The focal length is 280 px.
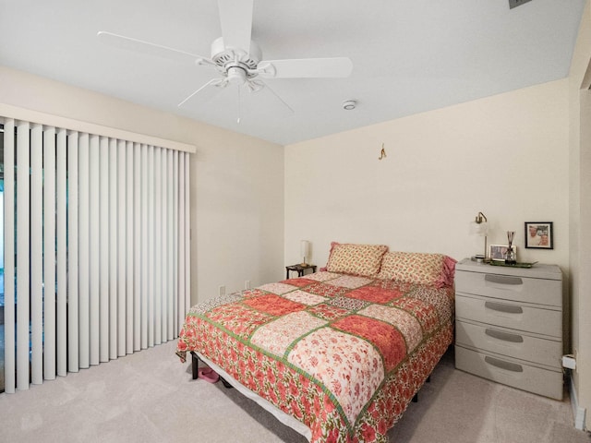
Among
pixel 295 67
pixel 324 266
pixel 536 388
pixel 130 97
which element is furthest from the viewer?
pixel 324 266

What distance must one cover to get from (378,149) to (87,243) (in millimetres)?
3178

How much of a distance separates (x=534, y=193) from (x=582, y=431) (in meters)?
1.73

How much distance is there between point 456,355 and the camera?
93.3 inches

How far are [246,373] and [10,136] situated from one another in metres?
2.42

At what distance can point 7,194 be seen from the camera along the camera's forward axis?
2.06 m

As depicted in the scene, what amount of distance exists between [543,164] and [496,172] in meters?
0.33

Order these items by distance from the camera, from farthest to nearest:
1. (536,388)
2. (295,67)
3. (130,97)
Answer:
(130,97) → (536,388) → (295,67)

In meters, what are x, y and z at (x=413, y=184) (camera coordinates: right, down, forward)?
(1.33, -0.42, 3.14)

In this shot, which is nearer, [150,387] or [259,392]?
[259,392]

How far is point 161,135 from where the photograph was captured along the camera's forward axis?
2.95 meters

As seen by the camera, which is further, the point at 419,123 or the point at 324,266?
the point at 324,266

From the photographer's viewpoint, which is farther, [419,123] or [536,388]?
[419,123]

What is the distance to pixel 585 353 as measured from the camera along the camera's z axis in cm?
168

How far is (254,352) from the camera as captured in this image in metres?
1.60

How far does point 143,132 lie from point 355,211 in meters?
2.57

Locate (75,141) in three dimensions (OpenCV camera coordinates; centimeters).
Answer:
(-186, -67, 234)

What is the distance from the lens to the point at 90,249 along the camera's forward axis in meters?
2.46

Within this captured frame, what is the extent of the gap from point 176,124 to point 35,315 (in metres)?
2.15

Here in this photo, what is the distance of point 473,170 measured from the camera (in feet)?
8.98

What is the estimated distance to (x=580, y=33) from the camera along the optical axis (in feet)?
5.45

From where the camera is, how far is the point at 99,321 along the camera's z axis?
8.25 ft

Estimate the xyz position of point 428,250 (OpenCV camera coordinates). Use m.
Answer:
(1.44, 0.32, 3.02)
